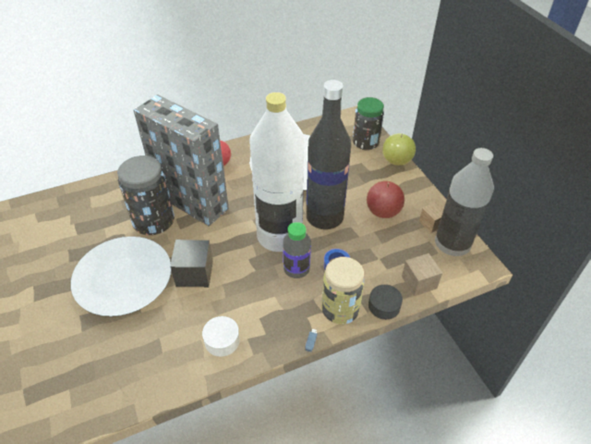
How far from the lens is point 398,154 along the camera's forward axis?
112.6cm

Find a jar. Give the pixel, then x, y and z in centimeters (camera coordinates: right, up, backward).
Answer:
(343, 290), at (7.3, -10.6, -82.9)

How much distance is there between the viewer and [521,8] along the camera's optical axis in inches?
39.53

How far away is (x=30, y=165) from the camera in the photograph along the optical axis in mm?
2155

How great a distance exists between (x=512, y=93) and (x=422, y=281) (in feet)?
1.514

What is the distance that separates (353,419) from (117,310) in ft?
2.705

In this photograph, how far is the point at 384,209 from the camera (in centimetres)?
102.1

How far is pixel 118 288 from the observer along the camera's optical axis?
0.945 m

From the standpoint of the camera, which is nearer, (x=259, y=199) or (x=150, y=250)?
(x=259, y=199)

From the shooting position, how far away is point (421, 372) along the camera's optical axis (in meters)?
1.560

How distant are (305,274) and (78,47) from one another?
92.19 inches

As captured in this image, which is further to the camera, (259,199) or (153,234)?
(153,234)

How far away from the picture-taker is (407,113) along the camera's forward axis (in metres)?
2.395

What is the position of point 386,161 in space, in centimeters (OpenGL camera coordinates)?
(20.0, 13.3, -117.9)

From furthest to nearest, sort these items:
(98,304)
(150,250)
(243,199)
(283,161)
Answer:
(243,199) > (150,250) > (98,304) > (283,161)

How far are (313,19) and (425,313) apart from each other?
240.1 cm

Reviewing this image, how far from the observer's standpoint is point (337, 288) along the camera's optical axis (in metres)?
0.828

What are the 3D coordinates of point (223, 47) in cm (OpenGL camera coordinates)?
(-37.4, 89.7, -276.5)
